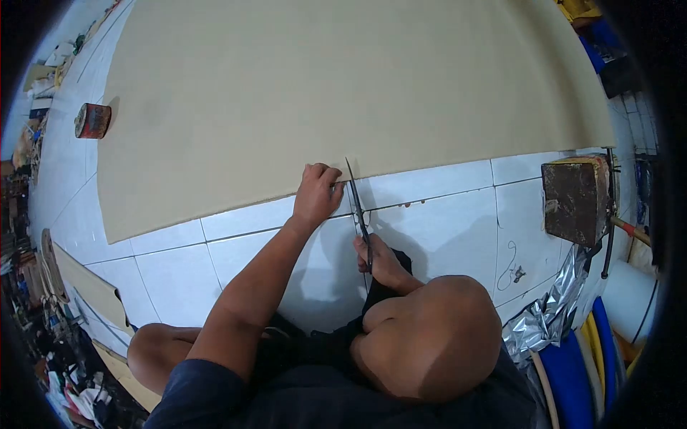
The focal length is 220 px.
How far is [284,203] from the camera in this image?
1.762 ft

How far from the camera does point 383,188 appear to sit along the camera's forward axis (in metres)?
0.486

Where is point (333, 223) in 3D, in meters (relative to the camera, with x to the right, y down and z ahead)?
(0.005, 0.016, 0.505)

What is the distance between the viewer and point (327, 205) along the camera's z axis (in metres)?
0.423

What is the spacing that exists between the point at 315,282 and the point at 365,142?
1.150 ft

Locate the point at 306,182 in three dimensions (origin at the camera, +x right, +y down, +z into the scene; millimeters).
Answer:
(-47, -66, 423)

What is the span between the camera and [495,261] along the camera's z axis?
1.645 feet

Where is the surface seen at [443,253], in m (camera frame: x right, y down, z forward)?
(0.283, 0.095, 0.499)

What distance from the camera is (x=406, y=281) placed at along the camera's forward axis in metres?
0.386

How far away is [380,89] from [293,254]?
1.246 ft

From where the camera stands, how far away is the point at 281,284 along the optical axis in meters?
0.340

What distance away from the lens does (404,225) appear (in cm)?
49.4

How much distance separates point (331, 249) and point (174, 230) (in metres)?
0.458

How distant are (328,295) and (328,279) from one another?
0.151 ft

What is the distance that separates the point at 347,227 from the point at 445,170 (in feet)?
0.896

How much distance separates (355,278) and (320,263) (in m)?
0.094

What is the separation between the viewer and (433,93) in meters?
0.389

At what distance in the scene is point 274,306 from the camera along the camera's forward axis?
31.7 cm
